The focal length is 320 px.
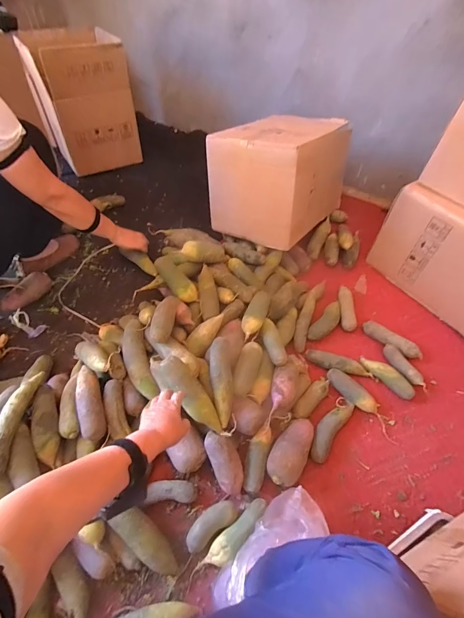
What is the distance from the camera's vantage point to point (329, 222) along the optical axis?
1251 millimetres

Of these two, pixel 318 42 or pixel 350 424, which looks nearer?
pixel 350 424

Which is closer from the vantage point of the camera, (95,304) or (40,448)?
(40,448)

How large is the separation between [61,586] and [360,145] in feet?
5.453

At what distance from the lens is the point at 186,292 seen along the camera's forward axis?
93.1 centimetres

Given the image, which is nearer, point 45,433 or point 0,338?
point 45,433

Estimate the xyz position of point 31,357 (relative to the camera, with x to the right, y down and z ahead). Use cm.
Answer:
(-56.2, 13.5, 89.8)

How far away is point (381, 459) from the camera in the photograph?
798 mm

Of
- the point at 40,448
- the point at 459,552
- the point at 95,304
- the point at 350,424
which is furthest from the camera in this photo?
the point at 95,304

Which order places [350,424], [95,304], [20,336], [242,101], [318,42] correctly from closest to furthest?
[350,424]
[20,336]
[95,304]
[318,42]
[242,101]

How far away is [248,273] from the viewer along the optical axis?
1.029 meters

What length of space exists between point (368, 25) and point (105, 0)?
128.8cm

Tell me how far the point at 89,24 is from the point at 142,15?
1.433ft

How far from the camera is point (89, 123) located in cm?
128.2

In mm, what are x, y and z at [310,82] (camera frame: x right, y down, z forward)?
(314, -908, 1282)

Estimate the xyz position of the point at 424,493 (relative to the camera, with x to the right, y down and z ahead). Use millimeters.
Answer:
(456, 436, 758)

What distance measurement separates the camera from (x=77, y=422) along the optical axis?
2.258 ft

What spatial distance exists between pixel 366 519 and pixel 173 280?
2.527 feet

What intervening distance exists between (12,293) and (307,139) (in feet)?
3.187

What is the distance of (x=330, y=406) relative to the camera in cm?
87.0

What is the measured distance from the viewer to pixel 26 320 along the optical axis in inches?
37.66

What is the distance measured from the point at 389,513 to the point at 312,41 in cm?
154.4

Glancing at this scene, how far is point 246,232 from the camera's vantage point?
108.7 centimetres
